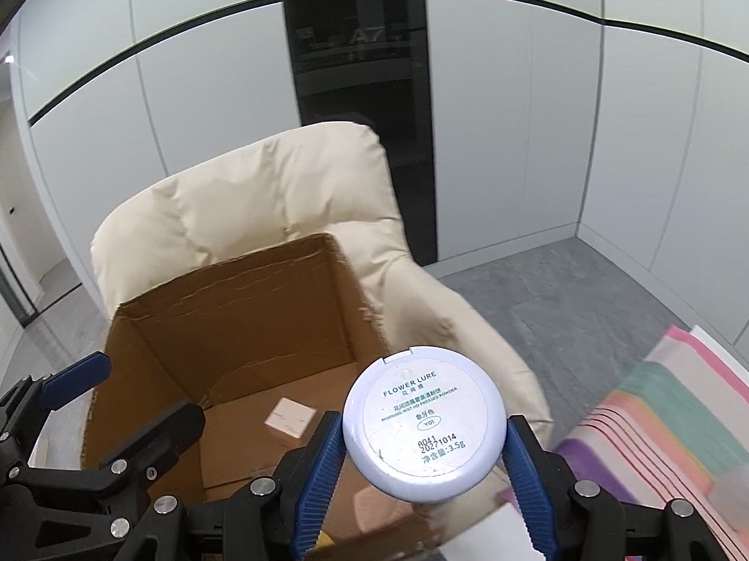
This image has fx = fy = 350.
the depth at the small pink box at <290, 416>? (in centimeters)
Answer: About 37.7 centimeters.
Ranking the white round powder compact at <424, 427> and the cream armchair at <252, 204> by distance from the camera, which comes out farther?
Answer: My answer is the cream armchair.
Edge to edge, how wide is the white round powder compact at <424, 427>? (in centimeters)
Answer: About 5.5 centimeters.
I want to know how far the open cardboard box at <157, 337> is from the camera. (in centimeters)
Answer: It's about 33.6 centimeters away.
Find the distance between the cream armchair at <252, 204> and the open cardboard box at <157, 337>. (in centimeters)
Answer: roughly 24.8 centimeters
